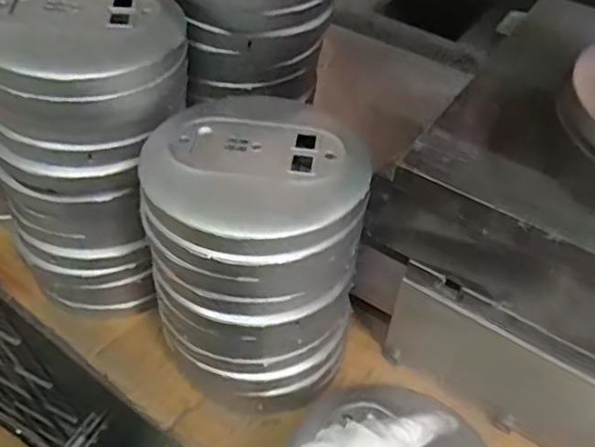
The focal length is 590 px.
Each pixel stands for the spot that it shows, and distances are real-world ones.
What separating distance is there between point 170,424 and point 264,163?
216 millimetres

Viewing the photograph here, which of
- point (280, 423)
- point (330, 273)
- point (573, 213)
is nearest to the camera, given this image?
point (573, 213)

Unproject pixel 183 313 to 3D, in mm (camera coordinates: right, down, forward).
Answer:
(-73, 58, 375)

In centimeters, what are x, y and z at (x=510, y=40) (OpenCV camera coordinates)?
(15.4, -13.2, 43.0)

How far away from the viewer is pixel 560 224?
0.319 meters

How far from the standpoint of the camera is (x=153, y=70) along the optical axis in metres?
0.365

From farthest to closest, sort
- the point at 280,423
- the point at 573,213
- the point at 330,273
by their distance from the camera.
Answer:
1. the point at 280,423
2. the point at 330,273
3. the point at 573,213

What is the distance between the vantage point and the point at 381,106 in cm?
54.2

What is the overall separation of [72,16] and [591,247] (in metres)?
0.330

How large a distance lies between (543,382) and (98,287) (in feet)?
1.113

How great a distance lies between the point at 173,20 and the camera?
37.2 centimetres

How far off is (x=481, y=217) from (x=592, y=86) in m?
0.092

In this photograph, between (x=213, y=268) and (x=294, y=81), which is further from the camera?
(x=294, y=81)

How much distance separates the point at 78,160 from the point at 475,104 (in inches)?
10.20

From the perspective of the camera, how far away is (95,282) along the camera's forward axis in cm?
46.6

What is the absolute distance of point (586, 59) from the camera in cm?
33.8

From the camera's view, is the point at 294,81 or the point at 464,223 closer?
the point at 464,223

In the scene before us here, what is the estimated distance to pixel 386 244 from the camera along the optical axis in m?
0.409

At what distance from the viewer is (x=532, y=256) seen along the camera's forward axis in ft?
1.095

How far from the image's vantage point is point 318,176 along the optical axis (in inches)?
13.12

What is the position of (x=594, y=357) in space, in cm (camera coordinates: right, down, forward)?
(18.0, 8.1, 36.2)

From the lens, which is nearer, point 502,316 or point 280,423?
point 502,316

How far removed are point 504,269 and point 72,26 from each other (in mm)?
302
